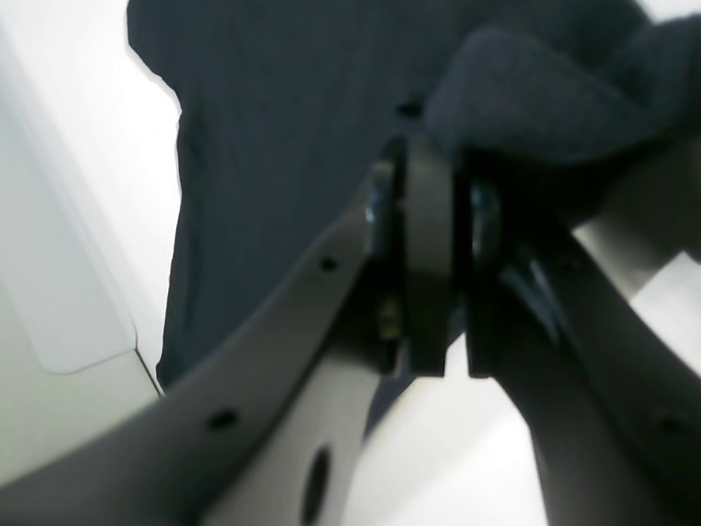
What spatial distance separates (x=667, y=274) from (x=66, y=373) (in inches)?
30.75

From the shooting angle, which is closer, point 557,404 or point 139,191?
point 557,404

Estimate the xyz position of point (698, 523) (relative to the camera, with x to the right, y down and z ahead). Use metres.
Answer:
(0.030, 0.022, 0.044)

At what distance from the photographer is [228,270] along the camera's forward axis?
17.38 inches

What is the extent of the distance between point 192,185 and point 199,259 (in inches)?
2.79

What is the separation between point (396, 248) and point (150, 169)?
0.470 metres

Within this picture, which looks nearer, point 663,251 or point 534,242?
point 534,242

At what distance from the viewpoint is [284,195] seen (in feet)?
1.085

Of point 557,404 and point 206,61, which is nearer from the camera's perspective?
point 557,404

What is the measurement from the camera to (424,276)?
9.3 centimetres

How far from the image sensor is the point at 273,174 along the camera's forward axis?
334 mm

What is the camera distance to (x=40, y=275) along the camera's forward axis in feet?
2.647

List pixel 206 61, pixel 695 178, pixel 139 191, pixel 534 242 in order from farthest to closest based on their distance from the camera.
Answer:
pixel 139 191
pixel 206 61
pixel 695 178
pixel 534 242

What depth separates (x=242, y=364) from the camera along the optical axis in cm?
6.9

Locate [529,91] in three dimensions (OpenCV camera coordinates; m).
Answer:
(0.035, -0.034, 0.102)

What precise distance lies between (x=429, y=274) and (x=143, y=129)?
1.526 feet

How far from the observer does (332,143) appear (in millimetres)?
267

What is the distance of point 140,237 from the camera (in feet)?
2.009

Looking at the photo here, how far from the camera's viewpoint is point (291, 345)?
0.072 meters

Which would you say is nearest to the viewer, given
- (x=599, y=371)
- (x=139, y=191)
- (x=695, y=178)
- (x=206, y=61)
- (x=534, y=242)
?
(x=599, y=371)

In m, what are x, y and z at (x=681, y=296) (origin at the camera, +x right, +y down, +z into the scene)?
(0.095, 0.010, 0.144)

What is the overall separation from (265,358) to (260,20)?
262 millimetres

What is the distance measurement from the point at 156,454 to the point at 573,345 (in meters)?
0.047
